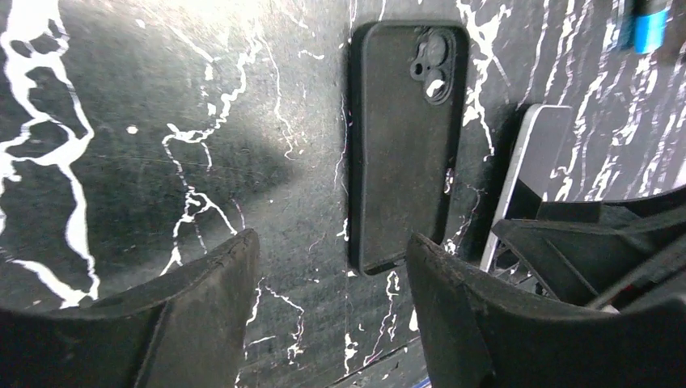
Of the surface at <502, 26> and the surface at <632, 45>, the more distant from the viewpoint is the surface at <632, 45>.
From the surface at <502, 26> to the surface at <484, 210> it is 14cm.
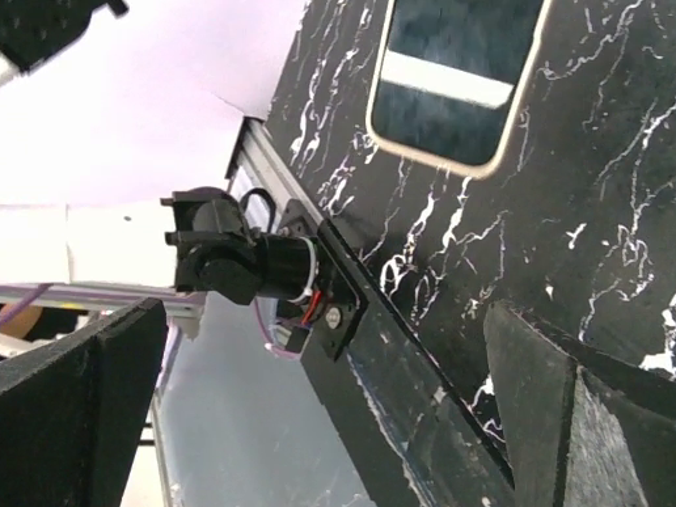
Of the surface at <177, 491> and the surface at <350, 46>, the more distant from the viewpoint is the surface at <177, 491>.
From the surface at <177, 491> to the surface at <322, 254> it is 53cm.
